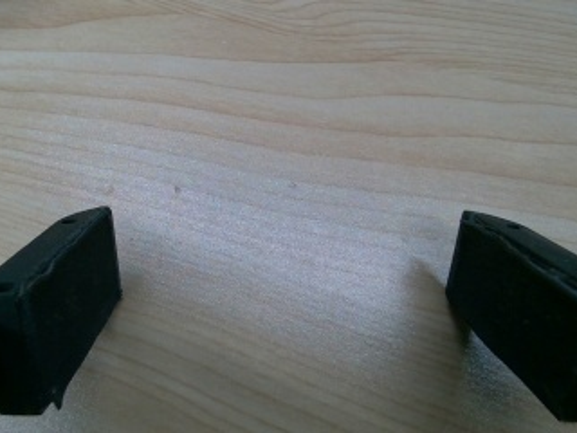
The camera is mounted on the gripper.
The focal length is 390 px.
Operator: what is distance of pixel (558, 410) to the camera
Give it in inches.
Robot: I'd say 2.7 inches.
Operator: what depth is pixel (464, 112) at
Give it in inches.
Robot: It's about 5.2 inches away.
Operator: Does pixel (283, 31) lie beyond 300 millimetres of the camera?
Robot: nope
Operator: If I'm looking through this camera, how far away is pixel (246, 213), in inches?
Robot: Looks like 4.3 inches.
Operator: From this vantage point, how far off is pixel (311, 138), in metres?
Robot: That's 0.122 metres.
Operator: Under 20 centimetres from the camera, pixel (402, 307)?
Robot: yep
